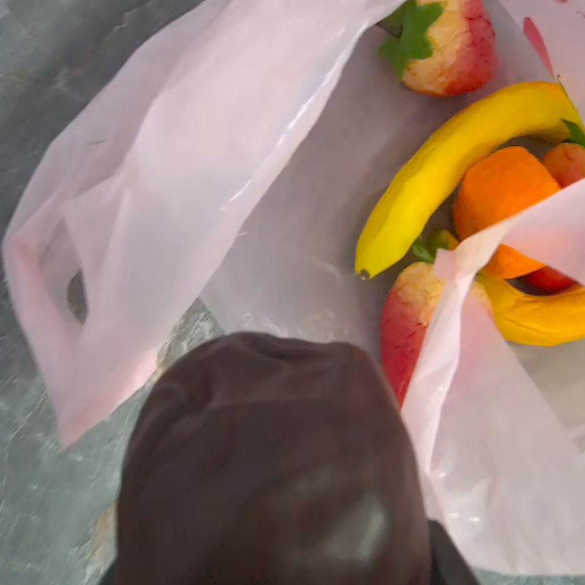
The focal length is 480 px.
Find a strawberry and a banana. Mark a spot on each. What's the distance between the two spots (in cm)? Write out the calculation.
Strawberry: pixel (449, 41), depth ≈ 24.0 cm
Banana: pixel (453, 163), depth ≈ 25.0 cm
Difference across the image ≈ 5.5 cm
Depth difference = 25.0 - 24.0 = 1.0 cm
Straight-line distance = sqrt(difference across the image^2 + depth difference^2) = sqrt(5.5^2 + 1.0^2) = 5.6 cm
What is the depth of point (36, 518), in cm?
20.9
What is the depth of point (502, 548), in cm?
16.1
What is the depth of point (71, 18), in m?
0.23
